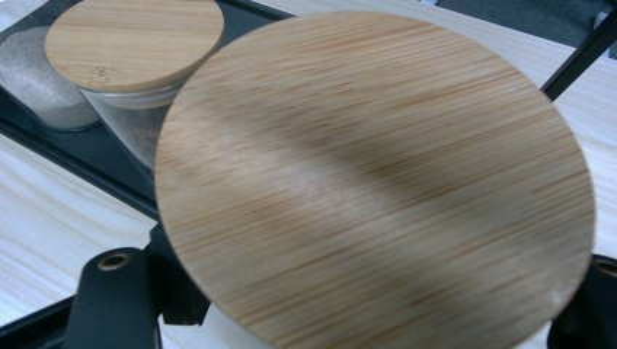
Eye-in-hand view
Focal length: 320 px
round bamboo lid visible: YES
